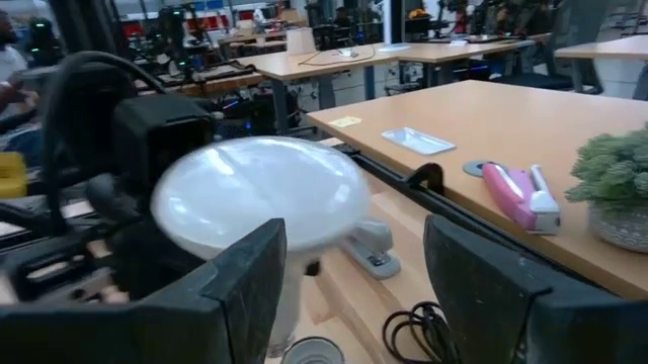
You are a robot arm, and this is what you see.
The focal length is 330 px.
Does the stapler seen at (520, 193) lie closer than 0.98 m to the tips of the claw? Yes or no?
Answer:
yes
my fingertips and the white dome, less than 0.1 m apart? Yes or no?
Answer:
yes
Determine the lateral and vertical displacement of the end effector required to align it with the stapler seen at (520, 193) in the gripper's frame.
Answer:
0.257 m to the right and 0.116 m down
